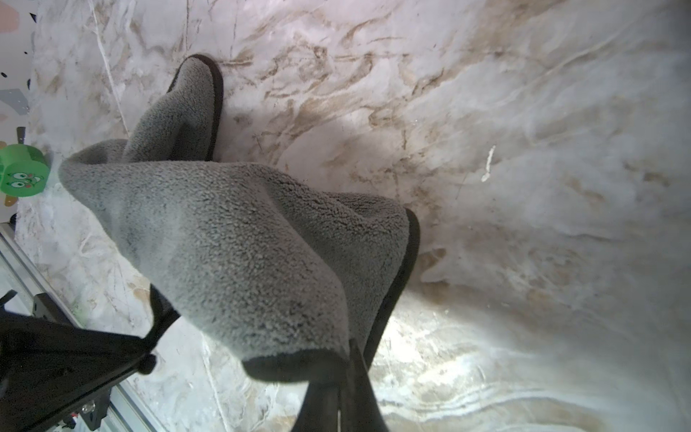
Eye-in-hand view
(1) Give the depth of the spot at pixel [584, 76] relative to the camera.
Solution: 109 mm.
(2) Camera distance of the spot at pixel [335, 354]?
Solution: 73 mm.
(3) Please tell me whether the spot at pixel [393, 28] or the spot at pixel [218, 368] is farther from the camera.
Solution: The spot at pixel [218, 368].
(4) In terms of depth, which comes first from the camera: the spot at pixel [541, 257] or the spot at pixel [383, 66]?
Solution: The spot at pixel [541, 257].
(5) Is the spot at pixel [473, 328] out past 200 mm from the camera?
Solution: No.
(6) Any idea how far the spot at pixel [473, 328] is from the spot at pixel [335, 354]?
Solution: 93 mm.
